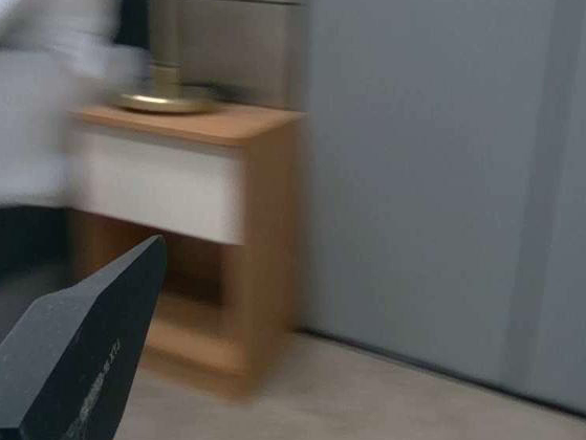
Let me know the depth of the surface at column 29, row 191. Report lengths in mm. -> 992 mm.
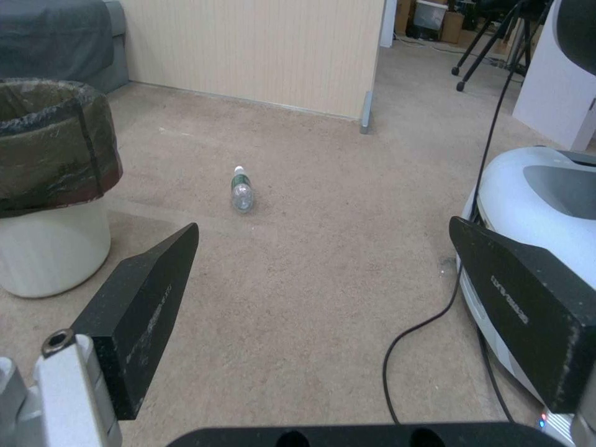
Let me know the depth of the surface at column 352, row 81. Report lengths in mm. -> 1372 mm.
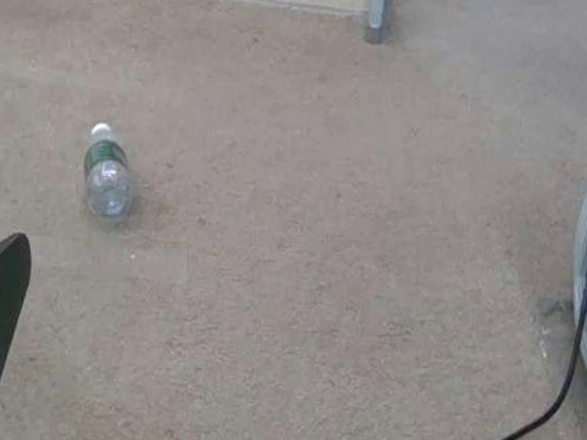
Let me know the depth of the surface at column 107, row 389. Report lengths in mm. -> 627 mm.
